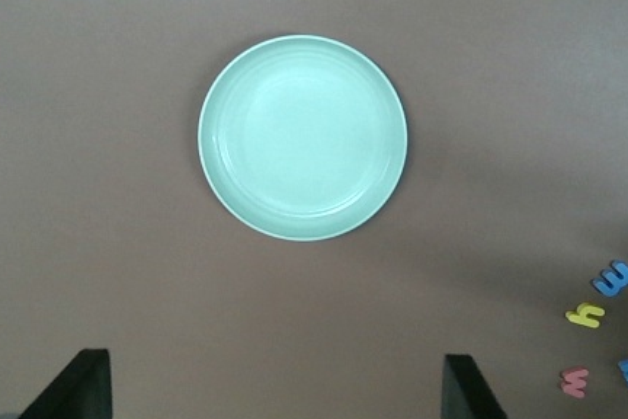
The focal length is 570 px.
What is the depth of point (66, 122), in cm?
56.4
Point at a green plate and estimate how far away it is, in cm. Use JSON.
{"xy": [301, 117], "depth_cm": 55.4}
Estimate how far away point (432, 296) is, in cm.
59.9
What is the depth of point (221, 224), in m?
0.58
